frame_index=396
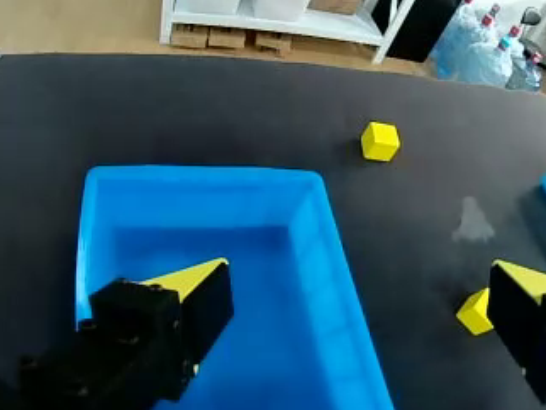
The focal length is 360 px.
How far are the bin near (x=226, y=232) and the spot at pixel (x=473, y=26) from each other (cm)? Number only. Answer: 184.3
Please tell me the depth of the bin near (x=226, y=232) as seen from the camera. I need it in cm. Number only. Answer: 29.7
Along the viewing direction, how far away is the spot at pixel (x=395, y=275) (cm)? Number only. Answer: 30.9
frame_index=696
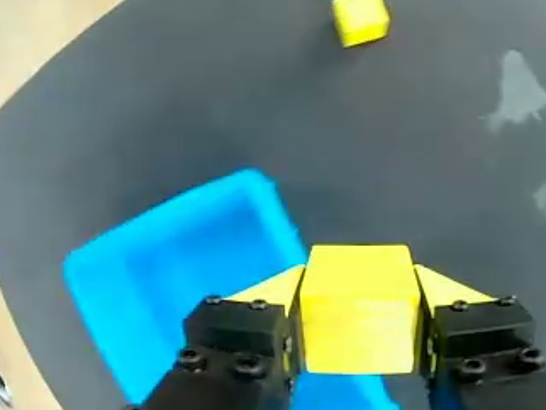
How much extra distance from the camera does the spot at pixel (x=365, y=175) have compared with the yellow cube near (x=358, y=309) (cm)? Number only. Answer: 15.6
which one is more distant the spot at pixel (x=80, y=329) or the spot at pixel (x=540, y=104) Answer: spot at pixel (x=80, y=329)
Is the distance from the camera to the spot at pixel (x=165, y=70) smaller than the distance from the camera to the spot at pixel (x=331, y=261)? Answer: no
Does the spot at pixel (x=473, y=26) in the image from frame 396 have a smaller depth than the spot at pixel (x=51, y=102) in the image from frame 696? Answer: no
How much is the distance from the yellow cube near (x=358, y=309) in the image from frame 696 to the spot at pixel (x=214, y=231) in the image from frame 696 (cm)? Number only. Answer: 19.3
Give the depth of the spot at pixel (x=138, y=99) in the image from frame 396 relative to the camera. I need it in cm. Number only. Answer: 34.8
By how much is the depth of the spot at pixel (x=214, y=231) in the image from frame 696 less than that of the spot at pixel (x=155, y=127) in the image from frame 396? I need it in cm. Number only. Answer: 6.0
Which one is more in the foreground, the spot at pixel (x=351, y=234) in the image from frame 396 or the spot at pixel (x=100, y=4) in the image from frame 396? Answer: spot at pixel (x=351, y=234) in the image from frame 396
